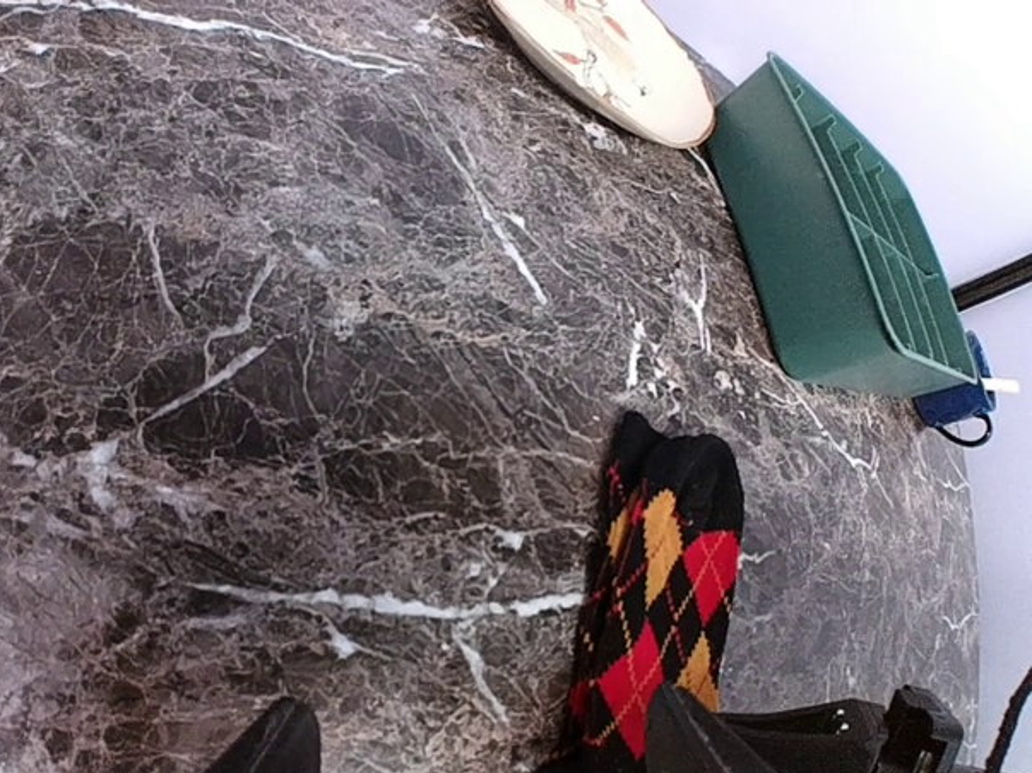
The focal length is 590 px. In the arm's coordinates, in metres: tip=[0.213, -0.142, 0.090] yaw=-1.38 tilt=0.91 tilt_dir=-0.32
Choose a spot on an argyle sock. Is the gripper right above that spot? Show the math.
Argyle sock: pixel (664, 554)
Spot straight below the gripper: (327, 672)
Error right in the image ≈ 0.133 m
Error up in the image ≈ 0.039 m
Image right, in the arm's axes = (cos(yaw), sin(yaw)) = (cos(-1.38), sin(-1.38)) = (0.190, -0.982)
Image up, in the arm's axes = (-sin(yaw), cos(yaw)) = (0.982, 0.190)
Move = error right · image right + error up · image up = 0.133 · (0.190, -0.982) + 0.039 · (0.982, 0.190) = (0.064, -0.123) m
Target = tip + move = (0.213, -0.142) + (0.064, -0.123) = (0.277, -0.265) m
Distance to move = √(0.064² + (-0.123)²) = 0.139 m
Lined up (within 0.02 m)? 0.139 ≥ 0.02, so no
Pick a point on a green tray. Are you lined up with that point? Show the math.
Green tray: pixel (854, 298)
Spot straight below the gripper: (327, 672)
Error right in the image ≈ 0.261 m
Error up in the image ≈ 0.173 m
Image right, in the arm's axes = (cos(yaw), sin(yaw)) = (cos(-1.38), sin(-1.38)) = (0.190, -0.982)
Image up, in the arm's axes = (-sin(yaw), cos(yaw)) = (0.982, 0.190)
Move = error right · image right + error up · image up = 0.261 · (0.190, -0.982) + 0.173 · (0.982, 0.190) = (0.219, -0.223) m
Target = tip + move = (0.213, -0.142) + (0.219, -0.223) = (0.432, -0.365) m
Distance to move = √(0.219² + (-0.223)²) = 0.313 m
Lined up (within 0.02 m)? 0.313 ≥ 0.02, so no
